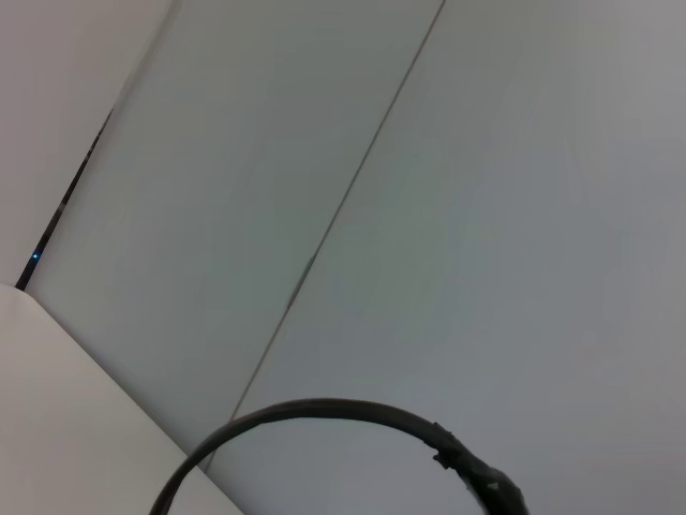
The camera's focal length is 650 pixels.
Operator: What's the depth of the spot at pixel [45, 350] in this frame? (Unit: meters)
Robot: 0.642 meters.
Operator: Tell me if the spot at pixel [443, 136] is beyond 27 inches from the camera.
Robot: No.
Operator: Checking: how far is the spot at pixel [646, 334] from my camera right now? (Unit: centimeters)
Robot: 39.6 centimeters.
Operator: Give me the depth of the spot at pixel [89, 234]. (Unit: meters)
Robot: 0.755 meters.
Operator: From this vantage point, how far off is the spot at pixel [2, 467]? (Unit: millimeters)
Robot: 408 millimeters.
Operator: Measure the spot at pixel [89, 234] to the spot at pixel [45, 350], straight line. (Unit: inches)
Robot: 6.4 inches.
